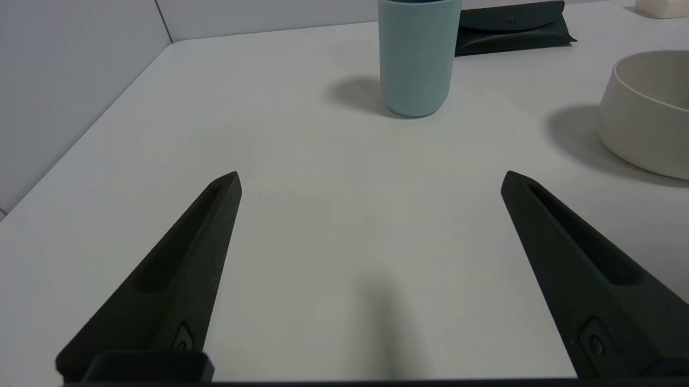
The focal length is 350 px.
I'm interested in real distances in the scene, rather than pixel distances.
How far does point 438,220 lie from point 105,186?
0.909 feet

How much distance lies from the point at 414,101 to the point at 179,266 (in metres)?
0.281

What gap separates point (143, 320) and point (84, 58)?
437 millimetres

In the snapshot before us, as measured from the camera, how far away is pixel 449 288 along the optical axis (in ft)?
0.635

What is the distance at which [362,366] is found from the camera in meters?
0.168

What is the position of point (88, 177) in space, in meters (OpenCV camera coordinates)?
(-0.228, -0.013, 0.311)

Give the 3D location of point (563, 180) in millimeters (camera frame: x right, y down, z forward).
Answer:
(161, -7, 250)

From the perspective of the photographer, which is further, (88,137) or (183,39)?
(183,39)

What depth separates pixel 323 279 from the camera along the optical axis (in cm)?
20.6

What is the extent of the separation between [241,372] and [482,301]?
0.130 m

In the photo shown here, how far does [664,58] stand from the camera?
271 millimetres

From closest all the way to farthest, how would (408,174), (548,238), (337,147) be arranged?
(548,238), (408,174), (337,147)

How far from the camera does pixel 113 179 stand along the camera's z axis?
30.4 cm

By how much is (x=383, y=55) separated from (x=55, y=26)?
0.331 metres

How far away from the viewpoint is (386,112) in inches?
13.59

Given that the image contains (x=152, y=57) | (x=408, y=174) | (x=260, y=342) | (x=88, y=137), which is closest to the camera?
(x=260, y=342)

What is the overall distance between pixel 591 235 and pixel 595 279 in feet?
0.053

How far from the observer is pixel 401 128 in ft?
1.051

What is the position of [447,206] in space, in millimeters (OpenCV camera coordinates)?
(74, 11, 241)

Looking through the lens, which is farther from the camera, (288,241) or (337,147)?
(337,147)

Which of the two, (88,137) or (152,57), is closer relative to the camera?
(88,137)

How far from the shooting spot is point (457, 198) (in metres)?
0.246

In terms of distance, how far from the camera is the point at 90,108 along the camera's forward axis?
38.8 centimetres
